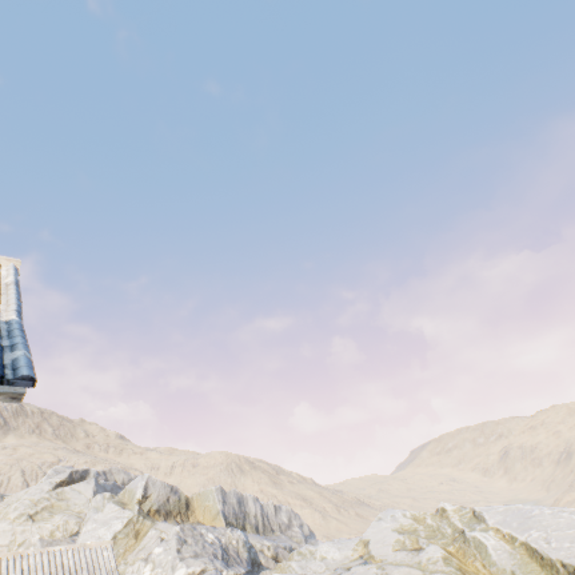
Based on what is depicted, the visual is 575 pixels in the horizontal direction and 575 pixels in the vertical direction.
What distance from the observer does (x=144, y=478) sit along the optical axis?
3452 centimetres

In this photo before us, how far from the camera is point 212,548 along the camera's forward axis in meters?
26.2

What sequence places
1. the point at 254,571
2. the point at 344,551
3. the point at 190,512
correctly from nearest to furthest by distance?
the point at 344,551 < the point at 254,571 < the point at 190,512

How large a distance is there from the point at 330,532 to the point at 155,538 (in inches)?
1687

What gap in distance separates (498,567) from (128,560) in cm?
2427

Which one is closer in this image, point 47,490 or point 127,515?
point 127,515

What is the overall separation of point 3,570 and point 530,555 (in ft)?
60.6

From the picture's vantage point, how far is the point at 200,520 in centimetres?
3511

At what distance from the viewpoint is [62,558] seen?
39.7ft

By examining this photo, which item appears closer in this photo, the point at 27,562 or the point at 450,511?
the point at 27,562

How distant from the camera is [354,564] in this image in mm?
23118

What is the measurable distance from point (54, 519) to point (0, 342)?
1619 inches

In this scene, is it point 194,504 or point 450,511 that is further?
point 194,504

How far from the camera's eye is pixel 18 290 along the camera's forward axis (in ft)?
17.6

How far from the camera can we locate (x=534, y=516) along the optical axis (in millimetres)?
18683

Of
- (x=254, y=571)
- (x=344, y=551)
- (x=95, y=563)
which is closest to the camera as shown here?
(x=95, y=563)

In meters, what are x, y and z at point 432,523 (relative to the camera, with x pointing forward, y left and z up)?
(23.81, -7.80, -13.12)

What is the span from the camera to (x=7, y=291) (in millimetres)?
5247

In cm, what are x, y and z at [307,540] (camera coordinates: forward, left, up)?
(3814, -161, -2345)

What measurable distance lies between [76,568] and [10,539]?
30.6m

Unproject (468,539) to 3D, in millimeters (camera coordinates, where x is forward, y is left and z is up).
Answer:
(19803, -8065, -11562)

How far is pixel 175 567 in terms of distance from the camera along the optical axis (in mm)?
22791

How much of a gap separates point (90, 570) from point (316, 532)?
60.3 metres
